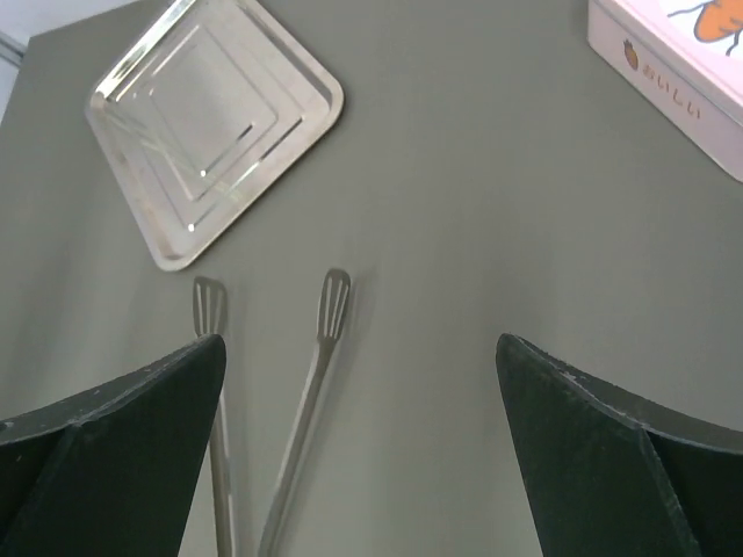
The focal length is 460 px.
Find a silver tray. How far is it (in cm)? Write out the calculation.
Position in the image: (215, 101)
Endpoints: (123, 191), (285, 31)
Span in the image = sqrt((285 - 123)^2 + (191 - 31)^2) = 228 px
Physical span: about 25.8 cm
Distance from the camera = focal length * physical span / span in the image = 460 * 25.8 / 228 = 52.1 cm
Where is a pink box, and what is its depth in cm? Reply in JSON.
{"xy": [675, 49], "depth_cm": 26.7}
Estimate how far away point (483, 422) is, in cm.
31.0
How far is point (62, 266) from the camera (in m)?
0.547
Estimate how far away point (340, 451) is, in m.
0.345
